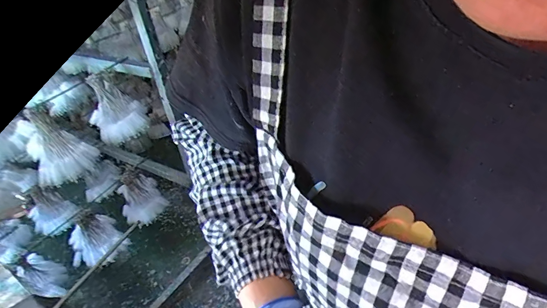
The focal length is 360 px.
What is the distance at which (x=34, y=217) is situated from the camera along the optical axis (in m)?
1.296

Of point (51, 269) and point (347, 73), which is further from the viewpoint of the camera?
point (51, 269)

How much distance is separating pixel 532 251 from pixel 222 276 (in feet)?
0.892

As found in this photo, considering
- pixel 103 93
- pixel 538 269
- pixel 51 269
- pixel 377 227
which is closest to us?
pixel 538 269

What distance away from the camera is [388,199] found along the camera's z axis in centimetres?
20.6

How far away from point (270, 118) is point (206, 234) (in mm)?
175

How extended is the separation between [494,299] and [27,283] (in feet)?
4.139

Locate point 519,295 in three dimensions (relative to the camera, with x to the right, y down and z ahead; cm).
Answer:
(11.1, 6.3, 16.3)

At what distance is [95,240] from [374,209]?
1.193 m

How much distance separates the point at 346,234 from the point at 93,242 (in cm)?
118.5

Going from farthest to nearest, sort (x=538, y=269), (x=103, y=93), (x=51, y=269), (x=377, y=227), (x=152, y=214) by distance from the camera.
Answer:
(x=152, y=214) > (x=51, y=269) > (x=103, y=93) > (x=377, y=227) > (x=538, y=269)

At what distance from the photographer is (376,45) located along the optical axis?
18.4 cm

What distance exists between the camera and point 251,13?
23.2 cm

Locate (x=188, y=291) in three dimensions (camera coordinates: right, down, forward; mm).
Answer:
(-292, 470, 1240)

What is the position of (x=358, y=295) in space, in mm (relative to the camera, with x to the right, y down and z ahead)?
(51, 84, 215)

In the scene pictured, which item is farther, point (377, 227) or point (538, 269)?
point (377, 227)

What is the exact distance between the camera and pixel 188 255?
4.678ft

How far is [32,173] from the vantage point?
1.303 m

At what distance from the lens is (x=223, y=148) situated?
0.399 meters

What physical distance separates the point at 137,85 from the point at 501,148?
2133mm

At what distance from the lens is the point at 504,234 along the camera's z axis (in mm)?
171

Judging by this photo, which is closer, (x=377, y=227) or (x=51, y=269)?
(x=377, y=227)

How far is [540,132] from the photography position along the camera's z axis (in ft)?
0.511
